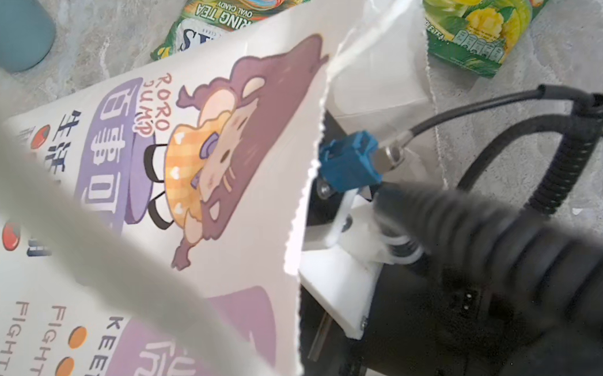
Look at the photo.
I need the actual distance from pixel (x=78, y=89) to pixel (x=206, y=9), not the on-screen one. about 15.0 centimeters
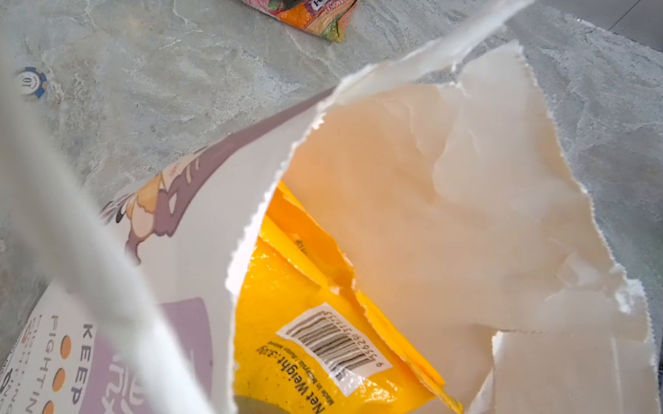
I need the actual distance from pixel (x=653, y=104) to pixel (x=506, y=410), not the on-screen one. about 50.0 centimeters
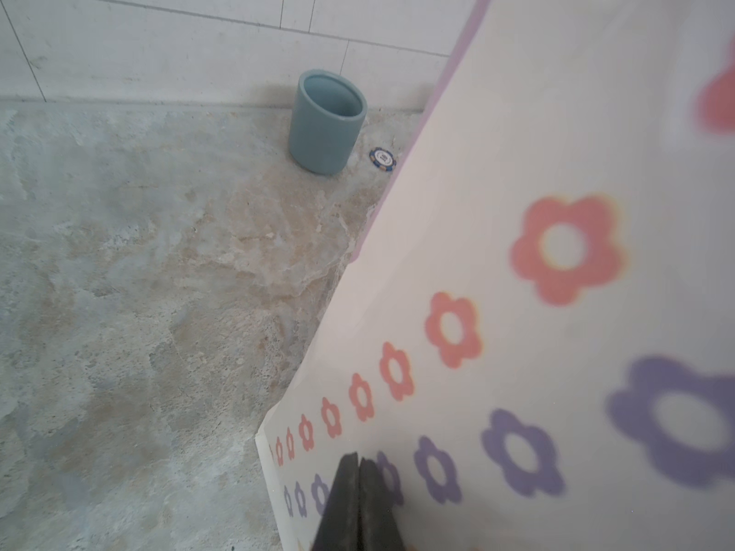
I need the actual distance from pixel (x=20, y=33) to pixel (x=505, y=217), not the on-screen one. about 43.4 centimeters
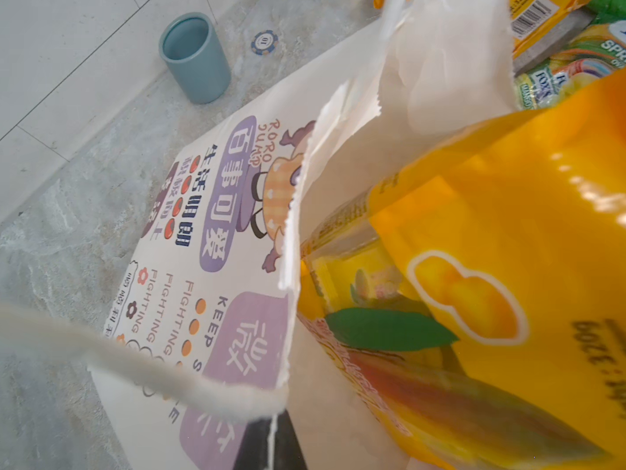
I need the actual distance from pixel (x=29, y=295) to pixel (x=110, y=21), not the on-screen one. about 38.9 centimeters
